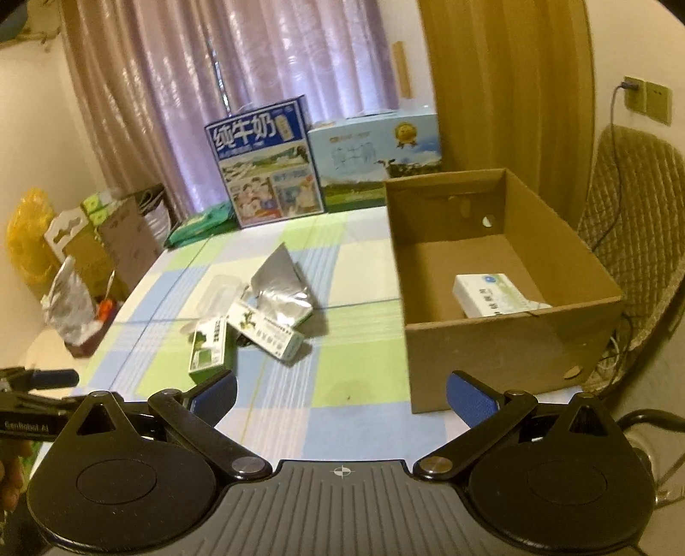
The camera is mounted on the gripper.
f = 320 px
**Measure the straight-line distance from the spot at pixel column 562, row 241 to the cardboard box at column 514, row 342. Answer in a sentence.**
In the real scene, the spot at pixel column 562, row 241 and the cardboard box at column 514, row 342 are separated by 17.9 centimetres, point to point.

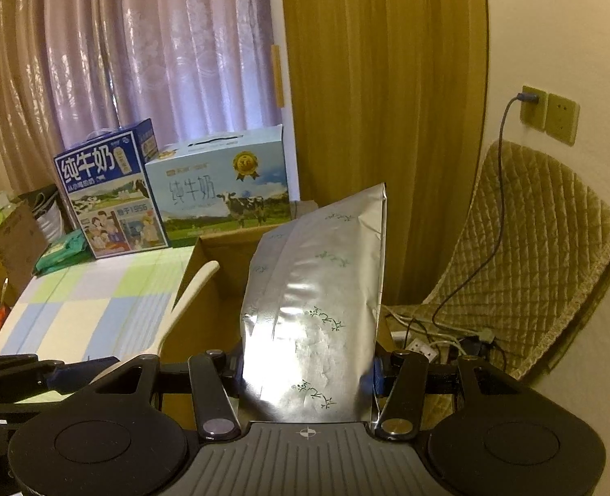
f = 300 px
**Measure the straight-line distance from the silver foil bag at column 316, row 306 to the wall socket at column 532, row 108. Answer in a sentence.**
In the real scene, the silver foil bag at column 316, row 306 and the wall socket at column 532, row 108 are separated by 69.6 centimetres, point to point.

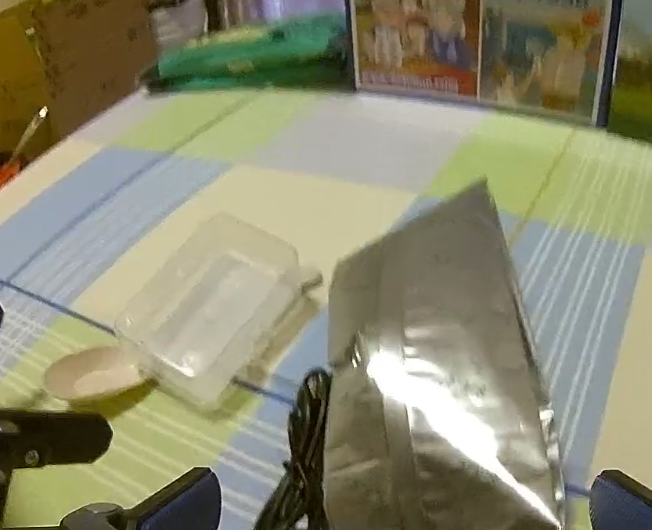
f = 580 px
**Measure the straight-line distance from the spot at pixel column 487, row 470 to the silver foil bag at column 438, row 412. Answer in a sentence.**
In the real scene, the spot at pixel column 487, row 470 and the silver foil bag at column 438, row 412 are separated by 2.7 centimetres, point to point.

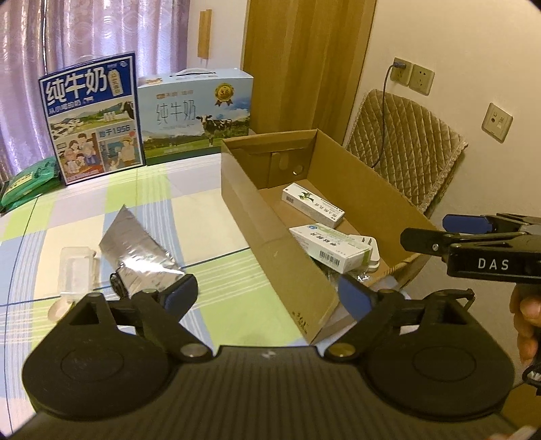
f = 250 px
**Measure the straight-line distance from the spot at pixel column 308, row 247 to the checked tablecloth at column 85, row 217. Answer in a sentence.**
In the real scene, the spot at pixel column 308, row 247 and the checked tablecloth at column 85, row 217 are separated by 44.2 centimetres, point to point.

